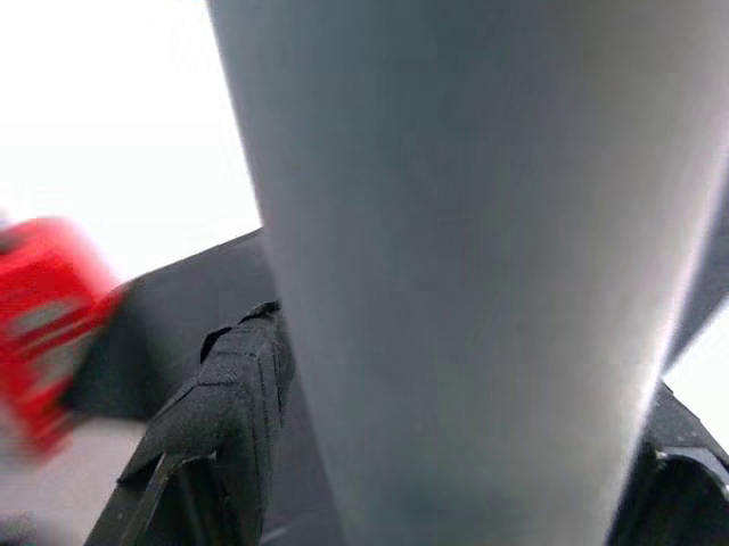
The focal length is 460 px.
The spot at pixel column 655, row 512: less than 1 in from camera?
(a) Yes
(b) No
(b) No
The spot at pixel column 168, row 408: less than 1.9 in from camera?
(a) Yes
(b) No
(b) No
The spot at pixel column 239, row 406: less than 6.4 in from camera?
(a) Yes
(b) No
(a) Yes
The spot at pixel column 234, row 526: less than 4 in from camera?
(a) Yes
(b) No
(a) Yes
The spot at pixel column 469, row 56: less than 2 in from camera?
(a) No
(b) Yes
(b) Yes
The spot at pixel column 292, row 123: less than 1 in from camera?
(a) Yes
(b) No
(b) No
